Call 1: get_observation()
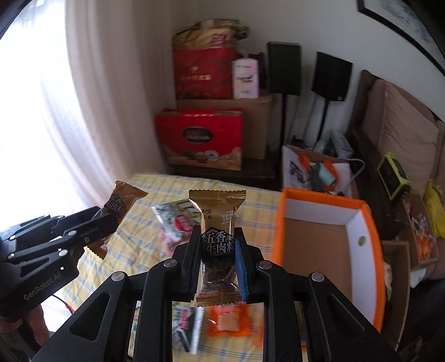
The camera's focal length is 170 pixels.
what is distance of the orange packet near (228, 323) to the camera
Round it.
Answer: 18cm
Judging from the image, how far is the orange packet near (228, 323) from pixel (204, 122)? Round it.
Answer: 56cm
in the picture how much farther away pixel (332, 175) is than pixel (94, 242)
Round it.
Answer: 50cm
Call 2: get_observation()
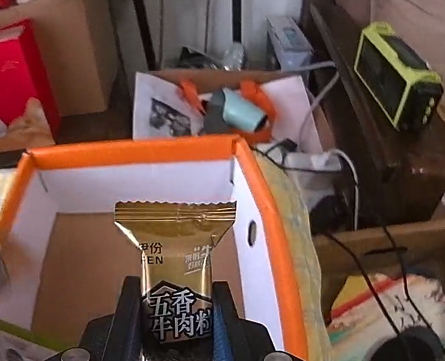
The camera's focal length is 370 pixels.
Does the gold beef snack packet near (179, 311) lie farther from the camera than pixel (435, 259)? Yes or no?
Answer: No
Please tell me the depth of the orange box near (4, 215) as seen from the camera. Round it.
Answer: 22cm
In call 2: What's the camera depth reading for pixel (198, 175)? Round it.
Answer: 30cm
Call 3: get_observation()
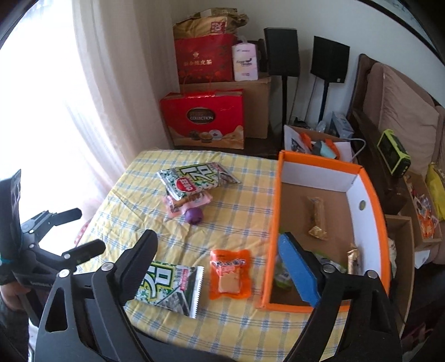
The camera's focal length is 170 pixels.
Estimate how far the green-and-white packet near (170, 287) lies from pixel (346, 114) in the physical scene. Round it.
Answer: 119cm
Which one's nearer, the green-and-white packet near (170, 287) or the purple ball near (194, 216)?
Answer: The green-and-white packet
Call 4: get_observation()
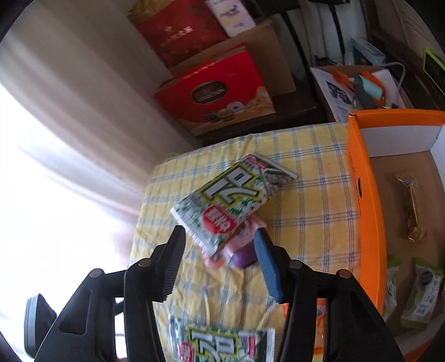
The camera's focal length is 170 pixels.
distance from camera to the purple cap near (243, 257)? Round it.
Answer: 17cm
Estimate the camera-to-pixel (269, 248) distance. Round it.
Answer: 9cm
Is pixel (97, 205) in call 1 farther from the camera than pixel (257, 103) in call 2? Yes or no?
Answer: No
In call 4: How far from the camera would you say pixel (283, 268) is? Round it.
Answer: 7cm
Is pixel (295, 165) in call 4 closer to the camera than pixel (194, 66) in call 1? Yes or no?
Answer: Yes
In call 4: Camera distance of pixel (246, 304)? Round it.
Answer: 16cm
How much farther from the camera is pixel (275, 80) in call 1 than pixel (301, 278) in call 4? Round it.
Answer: 54cm
